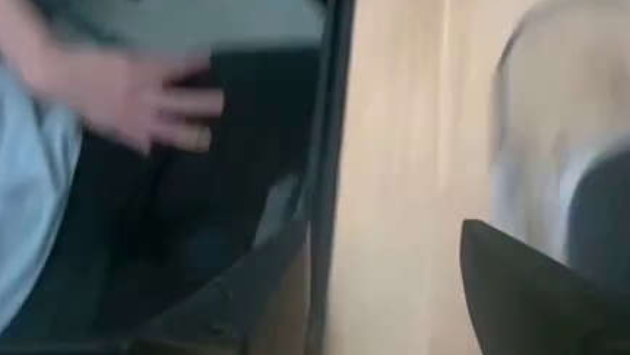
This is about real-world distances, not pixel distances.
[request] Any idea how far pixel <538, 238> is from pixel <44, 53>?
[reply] Roughly 52.1 cm.
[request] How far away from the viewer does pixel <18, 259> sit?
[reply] Roughly 56.4 cm.
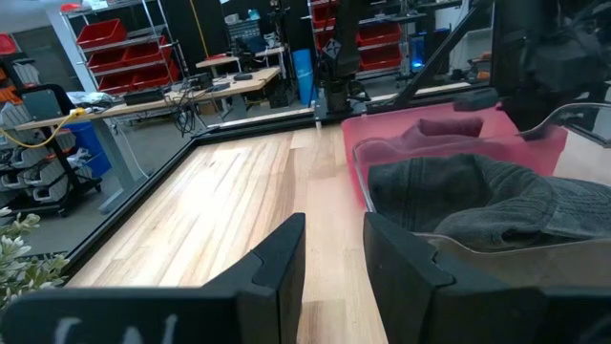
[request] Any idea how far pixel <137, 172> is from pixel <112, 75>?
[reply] Roughly 258.7 cm.
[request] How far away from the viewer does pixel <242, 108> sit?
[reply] Roughly 260.4 cm.
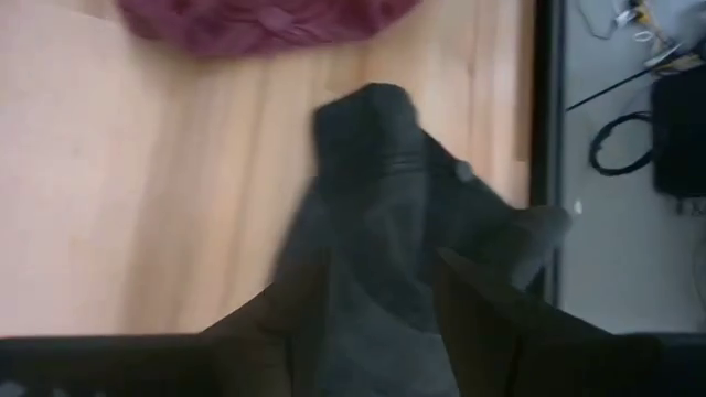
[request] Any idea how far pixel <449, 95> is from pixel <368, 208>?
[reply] Roughly 13.5 cm.
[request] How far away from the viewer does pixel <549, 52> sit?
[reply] Roughly 30.8 cm.
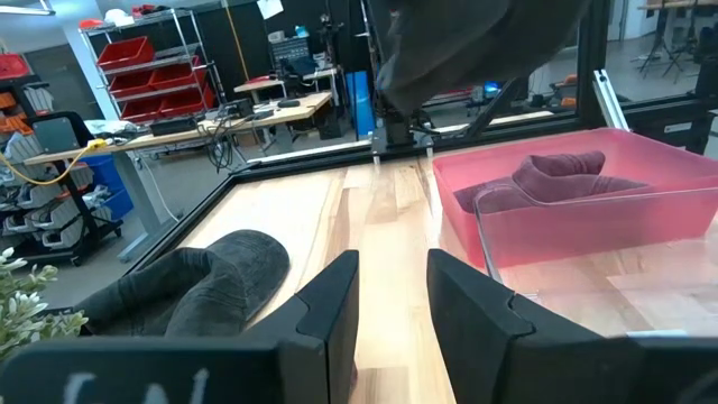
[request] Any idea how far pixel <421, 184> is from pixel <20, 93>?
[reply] Roughly 323.9 cm.
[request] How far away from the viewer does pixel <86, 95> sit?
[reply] Roughly 445.0 cm.
